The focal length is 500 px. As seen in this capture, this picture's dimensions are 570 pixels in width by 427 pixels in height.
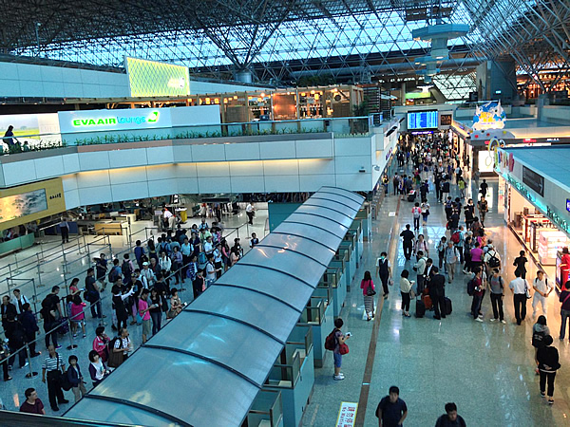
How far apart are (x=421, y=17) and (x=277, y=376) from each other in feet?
137

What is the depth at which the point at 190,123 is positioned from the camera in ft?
75.0

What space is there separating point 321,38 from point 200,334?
7214 centimetres

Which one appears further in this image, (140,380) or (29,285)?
(29,285)

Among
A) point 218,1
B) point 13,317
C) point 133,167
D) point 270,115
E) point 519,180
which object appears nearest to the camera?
point 13,317

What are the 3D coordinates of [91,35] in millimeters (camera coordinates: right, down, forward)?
(-24010, -22122, 62000)

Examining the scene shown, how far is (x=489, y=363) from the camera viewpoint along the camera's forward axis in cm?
945

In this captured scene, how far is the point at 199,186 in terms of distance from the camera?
71.3 ft

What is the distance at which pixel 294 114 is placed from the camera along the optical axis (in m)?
29.5

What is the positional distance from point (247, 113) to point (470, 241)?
1573 cm

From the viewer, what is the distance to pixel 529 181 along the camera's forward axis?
44.6ft

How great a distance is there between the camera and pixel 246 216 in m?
28.5

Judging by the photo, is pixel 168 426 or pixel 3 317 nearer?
pixel 168 426

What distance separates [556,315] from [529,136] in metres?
20.5

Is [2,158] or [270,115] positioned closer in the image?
[2,158]

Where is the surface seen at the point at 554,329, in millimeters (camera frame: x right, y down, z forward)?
(5779, 2497, 10711)

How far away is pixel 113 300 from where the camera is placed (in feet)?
38.1

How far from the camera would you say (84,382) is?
344 inches

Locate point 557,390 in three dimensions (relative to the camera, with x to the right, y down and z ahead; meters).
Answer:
(4.56, 2.97, 8.37)

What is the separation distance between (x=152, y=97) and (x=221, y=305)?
25.0 m

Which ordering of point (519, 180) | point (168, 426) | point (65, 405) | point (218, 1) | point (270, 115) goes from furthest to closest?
point (218, 1) > point (270, 115) > point (519, 180) > point (65, 405) > point (168, 426)

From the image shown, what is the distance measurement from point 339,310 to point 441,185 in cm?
1801

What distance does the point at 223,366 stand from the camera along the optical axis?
5969mm
